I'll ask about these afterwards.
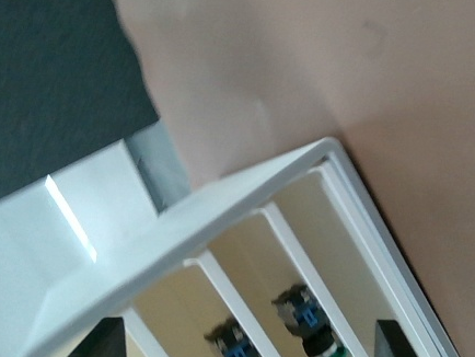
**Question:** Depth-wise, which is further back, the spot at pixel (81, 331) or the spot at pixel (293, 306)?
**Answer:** the spot at pixel (293, 306)

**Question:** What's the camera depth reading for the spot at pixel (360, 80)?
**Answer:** roughly 32.3 cm

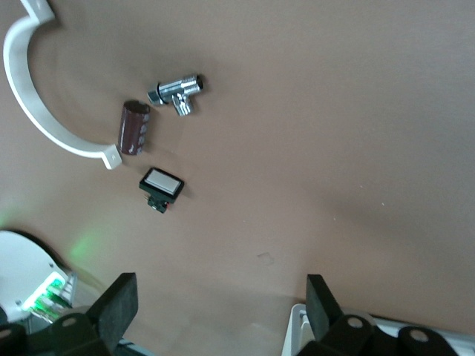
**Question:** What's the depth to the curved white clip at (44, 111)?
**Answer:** roughly 36.9 cm

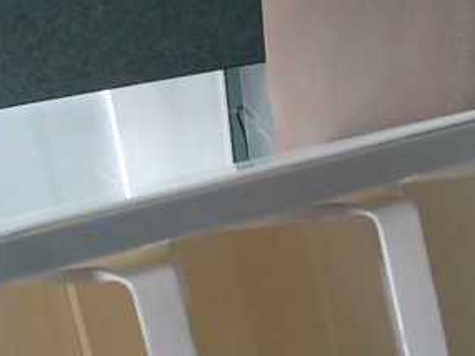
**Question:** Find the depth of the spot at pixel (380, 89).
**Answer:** roughly 39.2 cm

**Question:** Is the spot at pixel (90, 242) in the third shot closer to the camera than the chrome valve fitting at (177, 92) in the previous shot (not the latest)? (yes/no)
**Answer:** yes

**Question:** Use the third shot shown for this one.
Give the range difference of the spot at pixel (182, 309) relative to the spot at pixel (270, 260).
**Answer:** roughly -6.5 cm

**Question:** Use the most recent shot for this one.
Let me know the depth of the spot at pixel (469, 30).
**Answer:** roughly 29.2 cm

